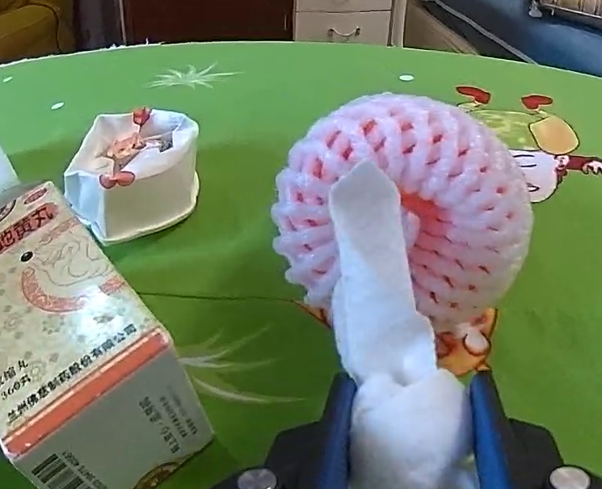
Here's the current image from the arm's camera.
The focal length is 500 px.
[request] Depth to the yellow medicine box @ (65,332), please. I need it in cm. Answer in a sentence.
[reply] The range from the camera to the yellow medicine box @ (65,332) is 11.7cm.
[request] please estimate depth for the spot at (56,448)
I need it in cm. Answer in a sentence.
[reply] From the viewpoint of this photo, the spot at (56,448) is 10.0cm away.
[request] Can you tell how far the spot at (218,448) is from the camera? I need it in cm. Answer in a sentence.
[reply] The spot at (218,448) has a depth from the camera of 14.5cm.
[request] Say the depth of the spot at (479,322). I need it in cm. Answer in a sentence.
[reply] The camera is separated from the spot at (479,322) by 17.4cm.
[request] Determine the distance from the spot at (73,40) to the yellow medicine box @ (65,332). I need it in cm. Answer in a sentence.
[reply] A straight line from the spot at (73,40) to the yellow medicine box @ (65,332) would be 177.1cm long.
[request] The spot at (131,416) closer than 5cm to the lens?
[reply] no
